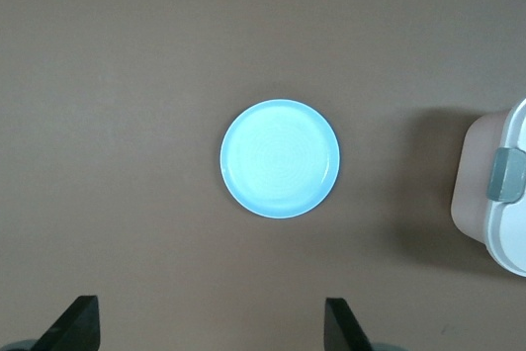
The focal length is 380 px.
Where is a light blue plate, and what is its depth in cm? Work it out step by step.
Position in the image: (280, 157)
Edge pixels: (237, 201), (323, 115)
Apparent size = √((323 - 237)² + (201 - 115)²) = 122 px
Real size ≈ 18.9 cm
Depth = focal length · real size / apparent size = 380 · 18.9 / 122 = 58.9 cm
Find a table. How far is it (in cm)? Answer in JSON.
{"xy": [210, 312], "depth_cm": 63.8}
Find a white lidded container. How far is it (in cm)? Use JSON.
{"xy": [513, 200], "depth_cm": 45.8}
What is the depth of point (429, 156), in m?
0.613
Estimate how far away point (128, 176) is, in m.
0.626
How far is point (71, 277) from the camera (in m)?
0.641
